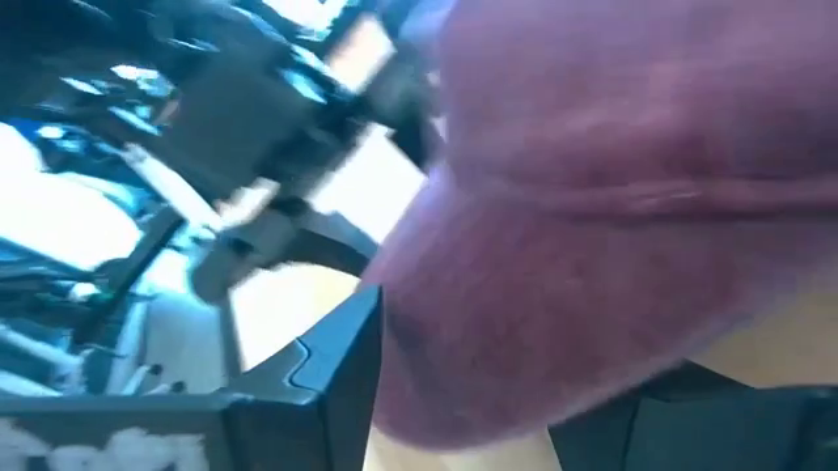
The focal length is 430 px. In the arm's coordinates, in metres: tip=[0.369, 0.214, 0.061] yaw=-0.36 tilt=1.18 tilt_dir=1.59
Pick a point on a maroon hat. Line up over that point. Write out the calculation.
Maroon hat: pixel (566, 300)
Where the gripper would land: (584, 386)
Error right in the picture ≈ 0.032 m, after correcting for the viewing angle (in raw pixels, the point is left of the landing spot)
Error up in the picture ≈ -0.014 m, after correcting for the viewing angle (in raw pixels, the point is above the landing spot)
Picture right, in the arm's axes = (cos(yaw), sin(yaw)) = (cos(-0.36), sin(-0.36)) = (0.936, -0.352)
Picture up, in the arm's axes = (-sin(yaw), cos(yaw)) = (0.352, 0.936)
Move = error right × picture right + error up × picture up = 0.032 × (0.936, -0.352) + (-0.014) × (0.352, 0.936) = (0.025, -0.024) m
Goal = tip + move = (0.369, 0.214) + (0.025, -0.024) = (0.394, 0.190) m
Length of the move = √(0.025² + (-0.024)²) = 0.035 m
Lined up already (within 0.02 m)? 0.035 ≥ 0.02, so no
